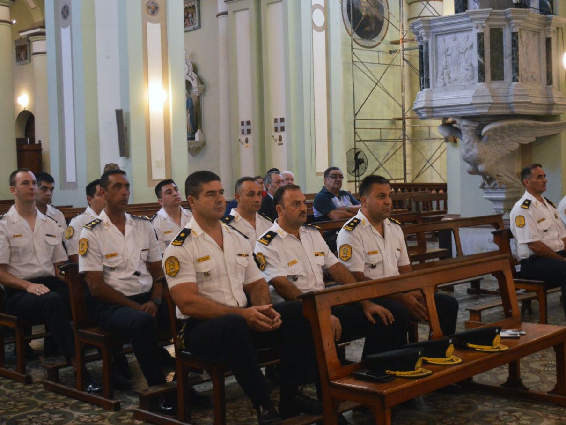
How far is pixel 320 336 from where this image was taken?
3095 mm

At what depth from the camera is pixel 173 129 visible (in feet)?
35.2

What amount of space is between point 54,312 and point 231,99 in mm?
10522

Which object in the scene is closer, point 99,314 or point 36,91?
point 99,314

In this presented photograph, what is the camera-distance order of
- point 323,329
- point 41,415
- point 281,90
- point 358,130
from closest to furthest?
point 323,329
point 41,415
point 281,90
point 358,130

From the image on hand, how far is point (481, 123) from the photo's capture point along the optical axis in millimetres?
7455

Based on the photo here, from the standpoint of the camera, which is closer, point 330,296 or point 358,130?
point 330,296

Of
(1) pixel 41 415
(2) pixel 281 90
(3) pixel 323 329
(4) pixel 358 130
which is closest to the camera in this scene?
(3) pixel 323 329

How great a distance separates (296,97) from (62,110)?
4.04 meters

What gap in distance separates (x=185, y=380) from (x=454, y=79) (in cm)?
472

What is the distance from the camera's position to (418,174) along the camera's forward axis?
16.3 meters

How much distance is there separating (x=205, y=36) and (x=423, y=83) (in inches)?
388

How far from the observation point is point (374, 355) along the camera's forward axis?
122 inches

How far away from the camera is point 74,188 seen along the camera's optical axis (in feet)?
37.7

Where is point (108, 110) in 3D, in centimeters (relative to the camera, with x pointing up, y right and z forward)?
(146, -250, 1086)

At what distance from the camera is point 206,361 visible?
344 cm

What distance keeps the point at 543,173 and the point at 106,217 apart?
10.6ft

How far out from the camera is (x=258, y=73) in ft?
46.4

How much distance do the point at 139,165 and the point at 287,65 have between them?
4006 mm

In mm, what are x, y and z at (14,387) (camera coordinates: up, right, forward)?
(-1033, -1583, 4489)

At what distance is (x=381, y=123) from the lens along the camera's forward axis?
16477mm

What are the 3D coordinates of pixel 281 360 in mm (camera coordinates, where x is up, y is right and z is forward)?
(-699, -9, 3583)

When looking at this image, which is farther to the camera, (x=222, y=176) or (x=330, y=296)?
(x=222, y=176)
